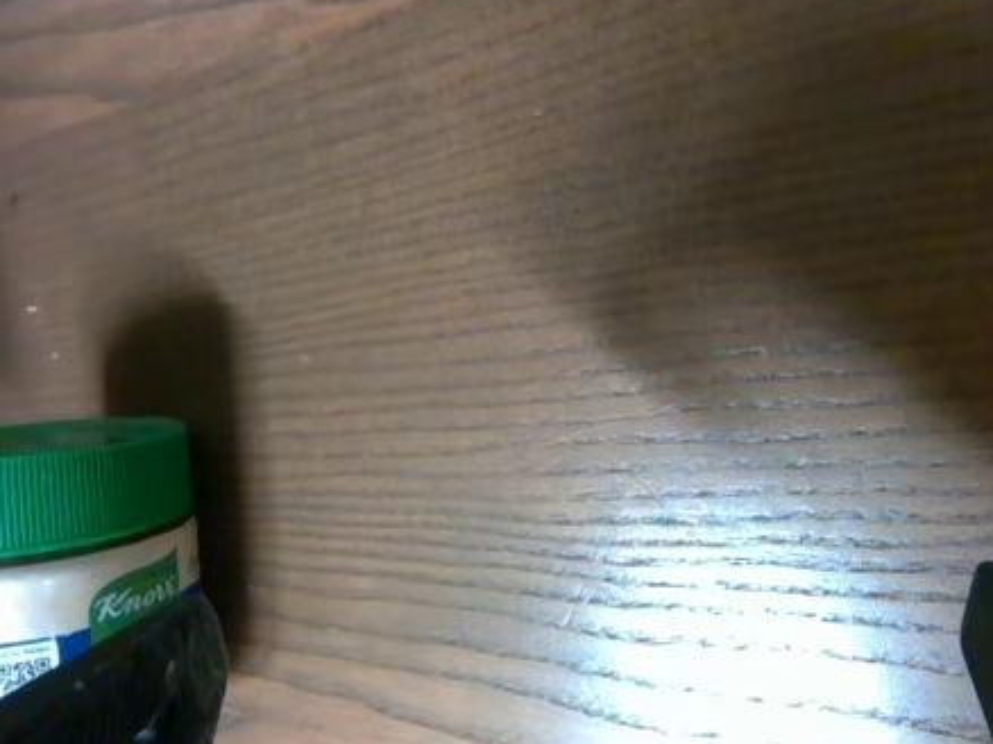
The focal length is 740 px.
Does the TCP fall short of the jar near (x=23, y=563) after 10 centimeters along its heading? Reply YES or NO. NO
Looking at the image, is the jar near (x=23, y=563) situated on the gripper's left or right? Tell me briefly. Measured against the claw, the jar near (x=23, y=563) lies left.
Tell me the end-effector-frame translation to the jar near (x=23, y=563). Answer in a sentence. Move 12.1 centimeters to the left, 3.3 centimeters down and 5.6 centimeters forward.
